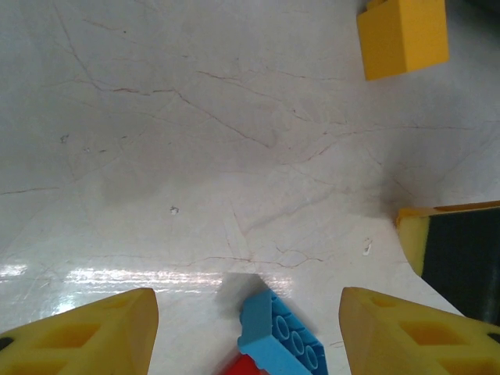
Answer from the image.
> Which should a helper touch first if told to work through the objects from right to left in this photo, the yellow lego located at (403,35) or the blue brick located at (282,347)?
The yellow lego.
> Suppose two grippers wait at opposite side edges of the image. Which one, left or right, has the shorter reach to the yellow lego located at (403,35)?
Right.
